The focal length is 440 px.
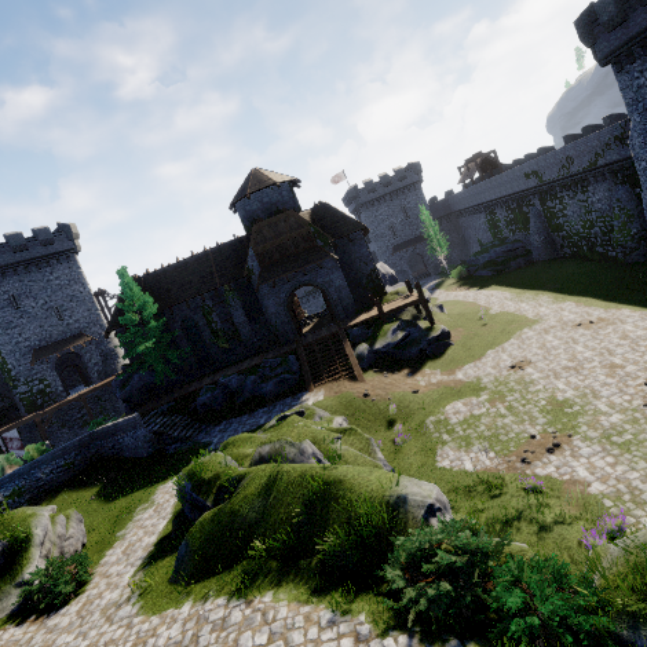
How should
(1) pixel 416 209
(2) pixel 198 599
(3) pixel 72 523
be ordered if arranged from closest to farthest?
(2) pixel 198 599 < (3) pixel 72 523 < (1) pixel 416 209

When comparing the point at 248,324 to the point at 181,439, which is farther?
the point at 248,324

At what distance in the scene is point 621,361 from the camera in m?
19.5

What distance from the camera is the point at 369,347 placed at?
92.9 feet

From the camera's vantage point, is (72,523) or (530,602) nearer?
(530,602)

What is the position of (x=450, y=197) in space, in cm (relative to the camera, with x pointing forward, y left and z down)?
(6617, -1974, -1969)

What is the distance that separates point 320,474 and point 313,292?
59.1 m

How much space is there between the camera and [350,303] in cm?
3250

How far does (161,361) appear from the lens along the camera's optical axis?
32926 mm

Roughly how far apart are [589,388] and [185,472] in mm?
16260

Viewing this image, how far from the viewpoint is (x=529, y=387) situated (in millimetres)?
20677

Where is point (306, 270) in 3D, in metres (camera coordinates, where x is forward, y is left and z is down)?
(32.05, 1.24, -4.01)

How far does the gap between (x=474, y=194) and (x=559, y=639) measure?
57.2 meters

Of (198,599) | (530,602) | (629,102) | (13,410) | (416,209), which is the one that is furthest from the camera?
(416,209)

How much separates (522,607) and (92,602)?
11631 millimetres

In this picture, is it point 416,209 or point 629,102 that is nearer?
point 629,102

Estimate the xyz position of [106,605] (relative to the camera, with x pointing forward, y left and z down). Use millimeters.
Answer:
(12941, 5869, 7531)

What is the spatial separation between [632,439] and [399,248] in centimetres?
5424

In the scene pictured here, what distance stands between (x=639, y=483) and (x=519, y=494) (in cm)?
320

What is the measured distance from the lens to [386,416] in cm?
2290

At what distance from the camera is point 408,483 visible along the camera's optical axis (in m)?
11.8

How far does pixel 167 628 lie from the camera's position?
10.7m

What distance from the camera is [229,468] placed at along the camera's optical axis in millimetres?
15804
